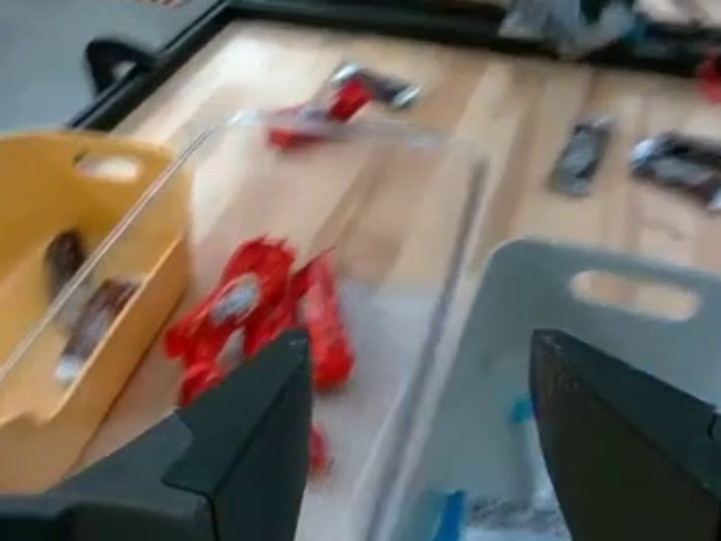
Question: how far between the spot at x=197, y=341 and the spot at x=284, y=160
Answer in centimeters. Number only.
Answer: 19.9

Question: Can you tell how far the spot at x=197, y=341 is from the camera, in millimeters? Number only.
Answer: 352

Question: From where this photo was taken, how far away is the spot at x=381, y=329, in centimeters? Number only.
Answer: 38.9

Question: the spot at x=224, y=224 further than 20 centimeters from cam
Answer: yes

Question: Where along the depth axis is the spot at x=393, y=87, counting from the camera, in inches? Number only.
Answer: 22.0

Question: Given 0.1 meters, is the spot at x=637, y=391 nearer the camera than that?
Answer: yes

